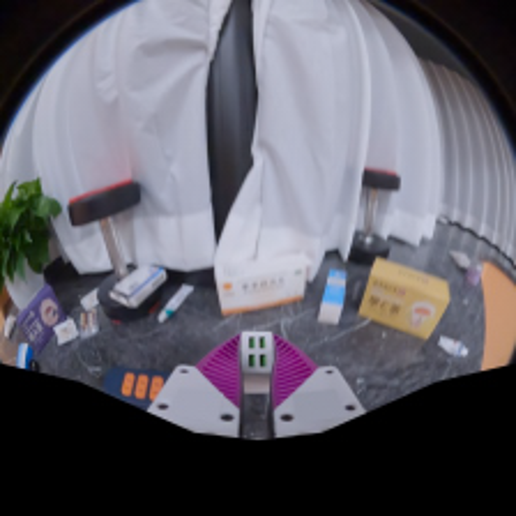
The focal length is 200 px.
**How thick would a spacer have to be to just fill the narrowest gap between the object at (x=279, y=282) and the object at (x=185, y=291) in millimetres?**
about 93 mm

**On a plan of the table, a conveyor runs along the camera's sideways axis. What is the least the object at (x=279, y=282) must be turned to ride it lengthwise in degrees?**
about 16 deg

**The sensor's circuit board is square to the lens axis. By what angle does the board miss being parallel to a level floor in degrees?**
about 62 deg

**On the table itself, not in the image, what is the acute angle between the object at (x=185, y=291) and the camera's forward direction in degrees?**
about 12 deg

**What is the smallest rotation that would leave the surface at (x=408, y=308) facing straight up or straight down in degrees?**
about 89 deg

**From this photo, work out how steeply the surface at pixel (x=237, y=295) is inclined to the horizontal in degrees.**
about 88 deg

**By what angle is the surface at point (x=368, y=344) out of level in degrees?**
about 0 deg

